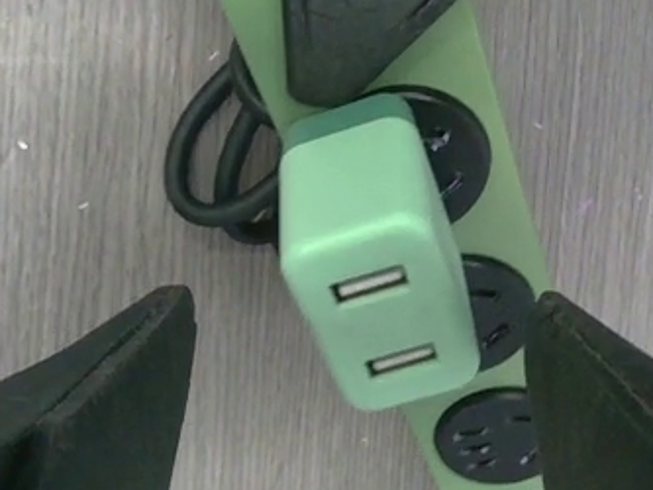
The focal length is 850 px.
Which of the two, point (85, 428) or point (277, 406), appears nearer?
point (85, 428)

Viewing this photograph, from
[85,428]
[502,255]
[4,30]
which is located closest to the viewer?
[85,428]

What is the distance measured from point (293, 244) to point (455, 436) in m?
0.110

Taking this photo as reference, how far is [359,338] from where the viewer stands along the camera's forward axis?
0.144 meters

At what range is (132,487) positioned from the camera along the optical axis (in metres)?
0.118

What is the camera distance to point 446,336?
0.475 ft

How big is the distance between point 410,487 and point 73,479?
21.0cm

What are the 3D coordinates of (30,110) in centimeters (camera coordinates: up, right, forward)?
(3.7, -8.1, 23.7)

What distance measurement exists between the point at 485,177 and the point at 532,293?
0.124ft

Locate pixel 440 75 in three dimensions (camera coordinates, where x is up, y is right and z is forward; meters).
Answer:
(0.034, 0.023, 0.167)

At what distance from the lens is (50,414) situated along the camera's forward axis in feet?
0.300

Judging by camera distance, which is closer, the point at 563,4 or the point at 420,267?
the point at 420,267

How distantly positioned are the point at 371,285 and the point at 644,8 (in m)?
0.200

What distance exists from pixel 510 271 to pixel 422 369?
0.180 ft

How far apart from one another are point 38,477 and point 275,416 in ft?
0.619

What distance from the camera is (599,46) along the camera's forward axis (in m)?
0.283

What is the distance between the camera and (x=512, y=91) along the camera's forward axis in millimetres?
277

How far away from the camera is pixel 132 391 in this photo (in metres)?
0.116

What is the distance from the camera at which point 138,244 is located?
0.825 feet

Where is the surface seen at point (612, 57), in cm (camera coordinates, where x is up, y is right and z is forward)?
(6.5, 9.9, 28.5)

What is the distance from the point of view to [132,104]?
24.4 centimetres

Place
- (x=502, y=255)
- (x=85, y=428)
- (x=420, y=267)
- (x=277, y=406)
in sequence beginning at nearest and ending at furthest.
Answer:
(x=85, y=428) → (x=420, y=267) → (x=502, y=255) → (x=277, y=406)
